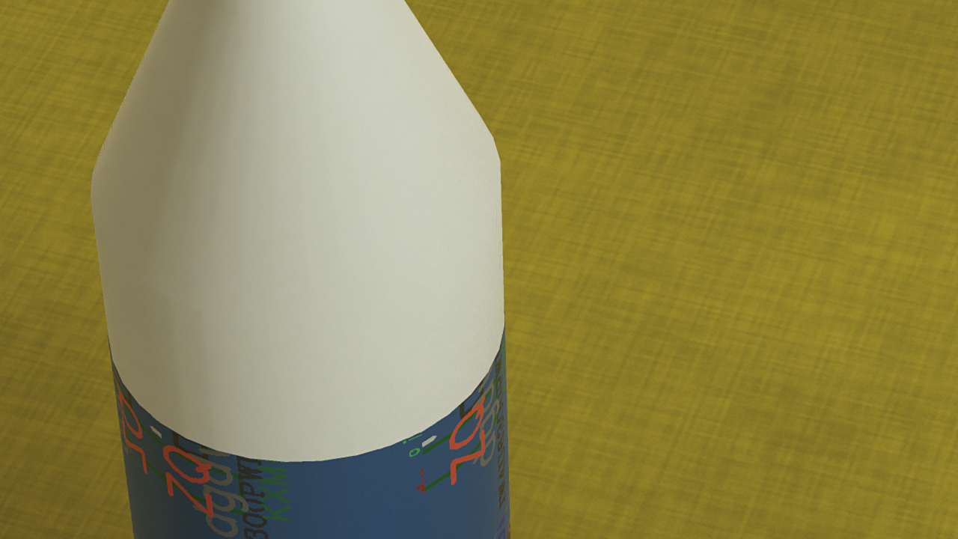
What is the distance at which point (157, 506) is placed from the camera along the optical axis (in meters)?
0.708

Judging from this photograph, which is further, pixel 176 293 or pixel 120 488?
pixel 120 488

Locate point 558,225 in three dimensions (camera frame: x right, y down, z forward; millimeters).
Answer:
(20, -11, 946)

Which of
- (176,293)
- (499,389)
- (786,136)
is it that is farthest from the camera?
(786,136)

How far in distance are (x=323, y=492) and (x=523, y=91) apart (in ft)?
1.034

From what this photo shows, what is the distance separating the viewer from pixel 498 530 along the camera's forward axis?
2.394ft

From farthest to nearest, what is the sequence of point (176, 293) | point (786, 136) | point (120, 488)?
point (786, 136) → point (120, 488) → point (176, 293)

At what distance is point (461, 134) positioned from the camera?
0.668 metres

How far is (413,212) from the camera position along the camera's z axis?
657 millimetres

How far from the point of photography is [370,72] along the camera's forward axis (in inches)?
25.42

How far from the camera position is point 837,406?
0.897 metres

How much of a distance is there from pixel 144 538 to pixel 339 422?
68 millimetres

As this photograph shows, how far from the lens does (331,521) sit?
691 millimetres

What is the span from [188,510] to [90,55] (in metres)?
0.322

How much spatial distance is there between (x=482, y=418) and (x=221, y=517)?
53mm

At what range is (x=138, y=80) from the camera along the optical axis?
2.182 ft

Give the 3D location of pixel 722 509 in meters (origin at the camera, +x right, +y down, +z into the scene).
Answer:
(0.058, 0.057, 0.873)

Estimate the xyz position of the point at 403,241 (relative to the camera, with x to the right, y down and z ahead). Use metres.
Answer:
(-0.014, -0.005, 0.656)

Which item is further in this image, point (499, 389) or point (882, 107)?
point (882, 107)

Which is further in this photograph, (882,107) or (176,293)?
(882,107)

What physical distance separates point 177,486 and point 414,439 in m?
0.047

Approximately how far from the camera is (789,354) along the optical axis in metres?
0.910

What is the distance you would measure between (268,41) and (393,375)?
71 millimetres
